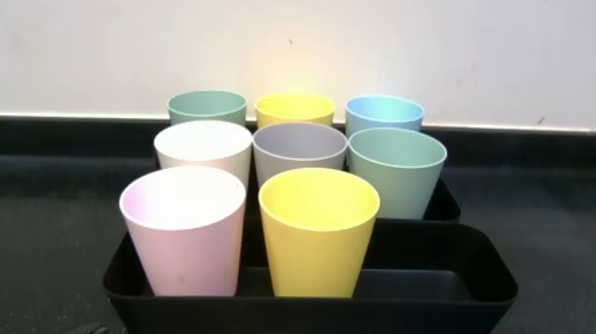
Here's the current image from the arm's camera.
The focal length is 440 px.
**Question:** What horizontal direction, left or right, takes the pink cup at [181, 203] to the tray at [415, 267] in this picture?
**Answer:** right

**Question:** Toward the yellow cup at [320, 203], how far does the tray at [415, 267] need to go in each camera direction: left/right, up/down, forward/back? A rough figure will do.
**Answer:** left: 8 centimetres, then up: 5 centimetres, then back: 4 centimetres

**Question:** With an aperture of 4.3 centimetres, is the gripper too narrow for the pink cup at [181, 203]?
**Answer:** yes

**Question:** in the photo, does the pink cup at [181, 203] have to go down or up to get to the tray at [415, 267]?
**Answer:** down

